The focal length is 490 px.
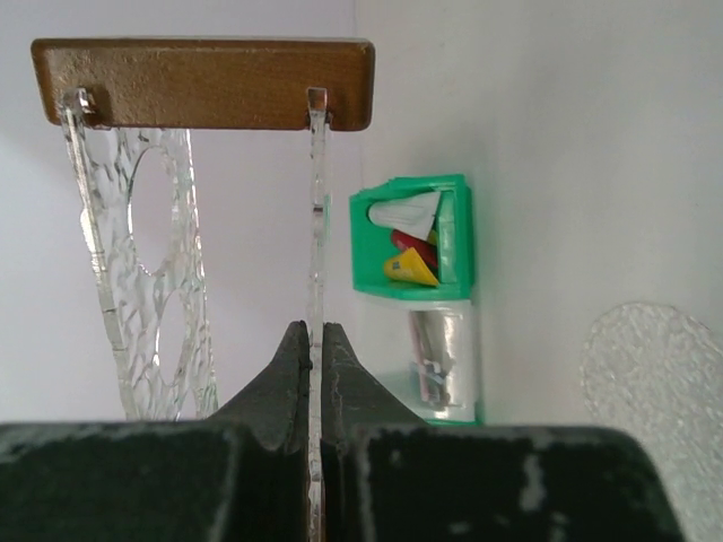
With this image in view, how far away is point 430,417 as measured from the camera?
0.49 m

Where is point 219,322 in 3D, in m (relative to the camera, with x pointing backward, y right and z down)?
(-0.719, -0.215, 0.078)

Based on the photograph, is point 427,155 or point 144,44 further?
point 427,155

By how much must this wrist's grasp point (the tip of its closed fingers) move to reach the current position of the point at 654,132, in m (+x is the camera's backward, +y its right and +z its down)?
(-0.164, 0.194, -0.104)

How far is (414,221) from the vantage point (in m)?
0.50

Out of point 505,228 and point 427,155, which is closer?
point 505,228

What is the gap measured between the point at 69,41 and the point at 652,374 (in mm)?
358

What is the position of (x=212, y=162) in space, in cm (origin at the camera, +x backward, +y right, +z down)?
(-70.2, -22.0, -16.1)

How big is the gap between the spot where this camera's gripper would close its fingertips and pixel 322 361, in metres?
0.04

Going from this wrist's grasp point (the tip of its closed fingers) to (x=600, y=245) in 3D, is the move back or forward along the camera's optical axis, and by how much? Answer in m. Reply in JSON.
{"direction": "forward", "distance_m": 0.209}

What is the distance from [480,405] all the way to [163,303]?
0.42 meters

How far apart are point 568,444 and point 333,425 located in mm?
46

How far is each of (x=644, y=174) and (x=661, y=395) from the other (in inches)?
5.55

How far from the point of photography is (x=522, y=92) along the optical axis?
16.58 inches

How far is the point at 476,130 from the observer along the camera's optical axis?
48.8 cm

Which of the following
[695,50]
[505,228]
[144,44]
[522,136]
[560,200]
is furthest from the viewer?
[505,228]

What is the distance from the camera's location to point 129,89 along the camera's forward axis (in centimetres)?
10.4

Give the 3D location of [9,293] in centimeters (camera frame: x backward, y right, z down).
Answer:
(-60.2, -46.5, 2.9)

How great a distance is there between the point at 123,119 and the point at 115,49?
15 mm

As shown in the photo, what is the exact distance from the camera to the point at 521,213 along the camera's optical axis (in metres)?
0.43

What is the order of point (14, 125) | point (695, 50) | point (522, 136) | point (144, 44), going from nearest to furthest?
point (144, 44) < point (695, 50) < point (522, 136) < point (14, 125)

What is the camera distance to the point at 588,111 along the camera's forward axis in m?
0.36

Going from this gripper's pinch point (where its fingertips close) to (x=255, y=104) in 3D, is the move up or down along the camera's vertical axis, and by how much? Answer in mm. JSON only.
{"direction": "up", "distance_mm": 56}

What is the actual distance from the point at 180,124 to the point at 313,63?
0.110ft

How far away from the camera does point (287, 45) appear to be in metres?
0.10

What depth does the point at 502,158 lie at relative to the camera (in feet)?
1.49
